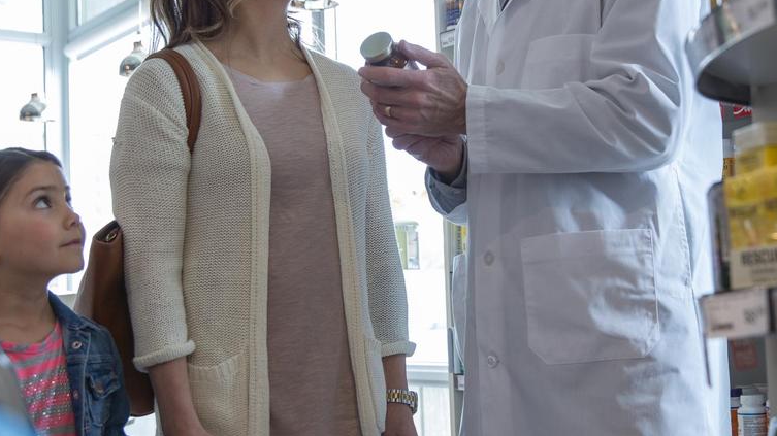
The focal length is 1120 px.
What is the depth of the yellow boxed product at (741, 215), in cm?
106.2
